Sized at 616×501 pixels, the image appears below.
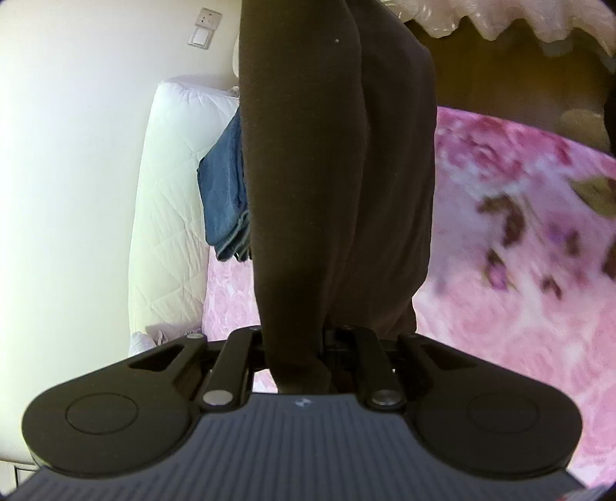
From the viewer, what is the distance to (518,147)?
8.68 inches

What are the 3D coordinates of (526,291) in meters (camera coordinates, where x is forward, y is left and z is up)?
(0.226, -0.230, -0.044)

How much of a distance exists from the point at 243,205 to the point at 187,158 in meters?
0.383

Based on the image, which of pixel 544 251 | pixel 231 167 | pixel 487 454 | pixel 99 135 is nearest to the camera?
pixel 487 454

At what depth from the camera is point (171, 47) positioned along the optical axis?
2.269 feet

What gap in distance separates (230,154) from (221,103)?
36.1cm

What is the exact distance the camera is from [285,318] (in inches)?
3.42

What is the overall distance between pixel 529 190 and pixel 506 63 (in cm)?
73.6

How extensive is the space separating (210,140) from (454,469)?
0.851m

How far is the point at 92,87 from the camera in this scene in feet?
1.948

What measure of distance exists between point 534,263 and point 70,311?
48.72 inches

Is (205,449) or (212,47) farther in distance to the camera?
(212,47)

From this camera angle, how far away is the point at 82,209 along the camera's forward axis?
0.715 m

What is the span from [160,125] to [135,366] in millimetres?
828

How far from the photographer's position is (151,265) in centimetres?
79.6

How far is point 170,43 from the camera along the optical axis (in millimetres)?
683

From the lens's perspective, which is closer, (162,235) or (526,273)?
(526,273)

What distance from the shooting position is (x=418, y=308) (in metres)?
0.330

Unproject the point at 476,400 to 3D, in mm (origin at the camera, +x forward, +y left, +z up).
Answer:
(50, -40, -35)

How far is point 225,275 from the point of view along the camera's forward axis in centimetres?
78.1

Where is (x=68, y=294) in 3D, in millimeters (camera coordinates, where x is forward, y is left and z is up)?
(753, 836, -162)

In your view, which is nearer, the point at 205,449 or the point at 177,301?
the point at 205,449

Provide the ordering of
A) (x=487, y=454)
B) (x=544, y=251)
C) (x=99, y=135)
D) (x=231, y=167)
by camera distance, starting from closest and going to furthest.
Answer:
(x=487, y=454)
(x=544, y=251)
(x=231, y=167)
(x=99, y=135)
